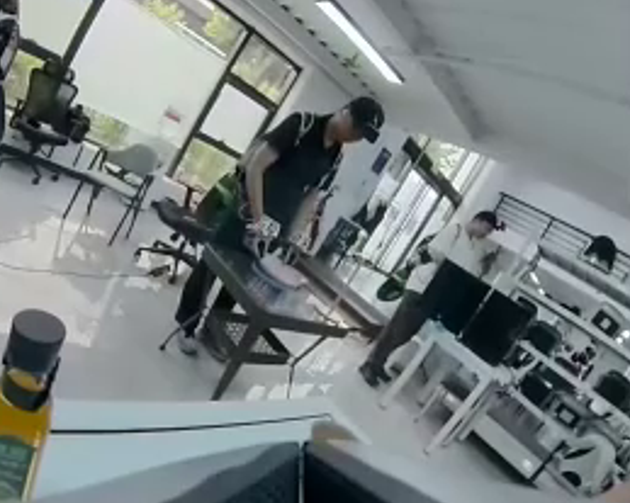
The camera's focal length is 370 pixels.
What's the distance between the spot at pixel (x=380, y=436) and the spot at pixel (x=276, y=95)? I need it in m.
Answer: The distance is about 4.13 meters.
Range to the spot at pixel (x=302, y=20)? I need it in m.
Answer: About 3.96 meters.
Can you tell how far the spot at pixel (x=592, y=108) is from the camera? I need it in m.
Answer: 2.41 meters.
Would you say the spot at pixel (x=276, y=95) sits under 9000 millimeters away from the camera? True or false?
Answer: true
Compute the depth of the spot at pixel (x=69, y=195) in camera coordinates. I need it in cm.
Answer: About 301 centimeters from the camera.
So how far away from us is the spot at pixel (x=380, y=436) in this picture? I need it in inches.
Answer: About 90 inches from the camera.
